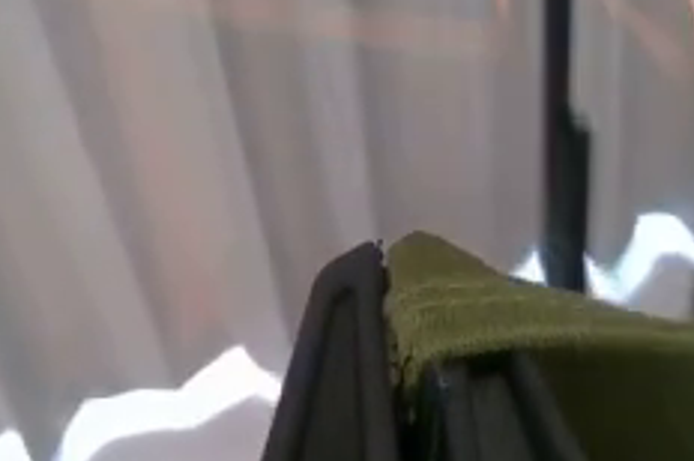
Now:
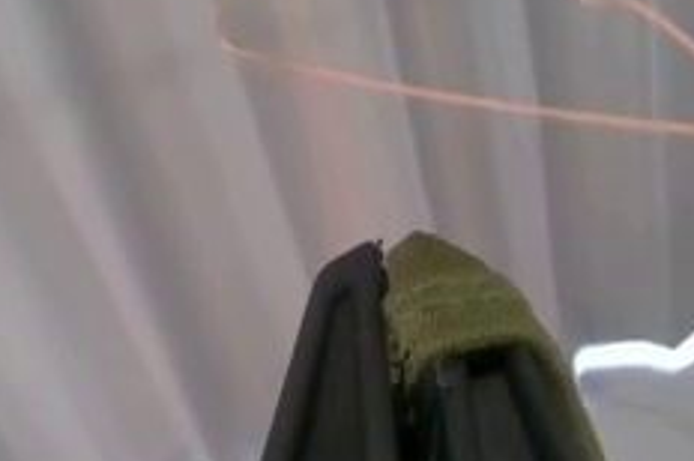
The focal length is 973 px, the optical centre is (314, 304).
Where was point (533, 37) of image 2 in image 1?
out of view
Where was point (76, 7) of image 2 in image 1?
out of view
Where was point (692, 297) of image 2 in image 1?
[511, 247]
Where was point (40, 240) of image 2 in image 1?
out of view
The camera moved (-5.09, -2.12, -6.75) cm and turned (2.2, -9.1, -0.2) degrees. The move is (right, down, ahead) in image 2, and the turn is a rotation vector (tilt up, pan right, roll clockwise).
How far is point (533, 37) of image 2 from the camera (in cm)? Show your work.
In image 1: out of view, so can't triangulate
Estimated depth ~ 130.8 cm
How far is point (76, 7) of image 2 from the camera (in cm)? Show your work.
In image 1: out of view, so can't triangulate
Estimated depth ~ 119.5 cm
